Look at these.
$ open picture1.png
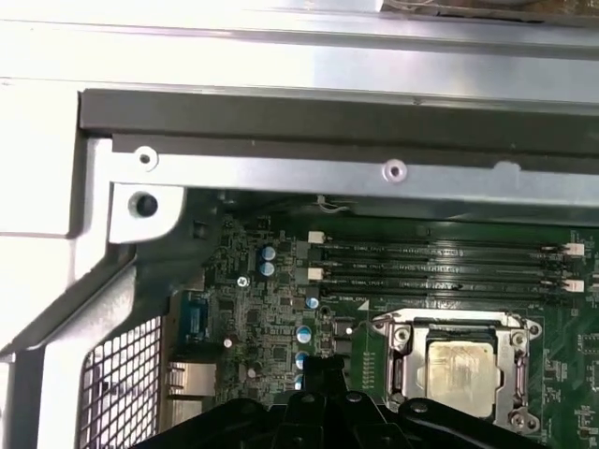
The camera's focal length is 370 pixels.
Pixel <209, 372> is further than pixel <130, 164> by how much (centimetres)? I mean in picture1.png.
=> About 11.5 centimeters
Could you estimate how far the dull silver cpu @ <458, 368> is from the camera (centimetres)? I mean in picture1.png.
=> About 21.2 centimeters
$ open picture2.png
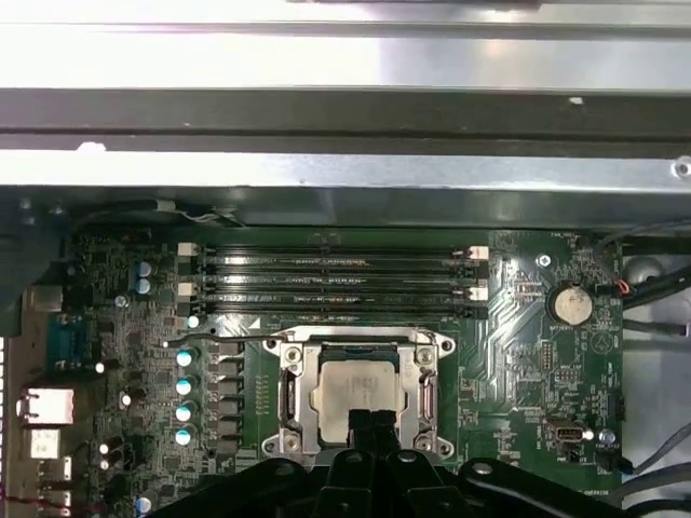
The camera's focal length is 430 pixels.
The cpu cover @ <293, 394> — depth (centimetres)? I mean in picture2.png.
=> About 22.4 centimeters
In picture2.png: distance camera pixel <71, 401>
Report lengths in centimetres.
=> About 20.1 centimeters
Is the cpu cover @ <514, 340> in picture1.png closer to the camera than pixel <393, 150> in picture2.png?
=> No
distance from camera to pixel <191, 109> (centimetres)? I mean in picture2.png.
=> About 8.2 centimeters
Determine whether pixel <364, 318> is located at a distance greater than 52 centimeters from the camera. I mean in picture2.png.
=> No
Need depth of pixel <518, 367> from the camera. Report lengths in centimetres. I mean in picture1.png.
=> About 21.5 centimeters
